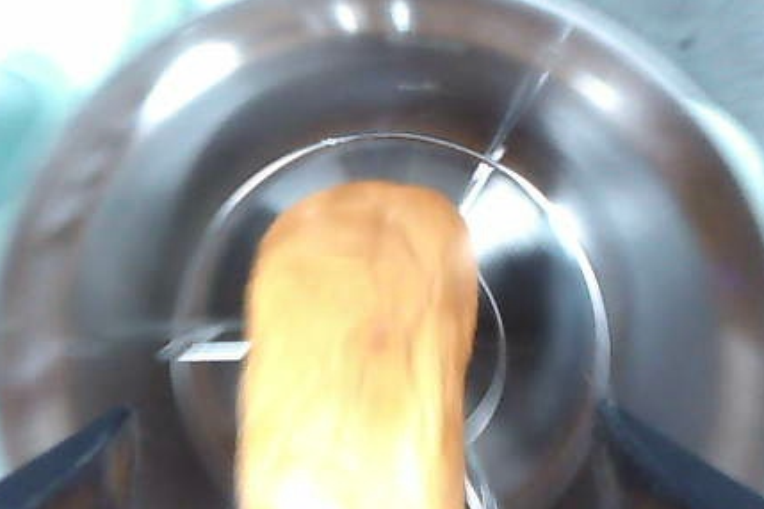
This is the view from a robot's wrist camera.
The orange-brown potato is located 3.8 cm from the end effector's fingertips.
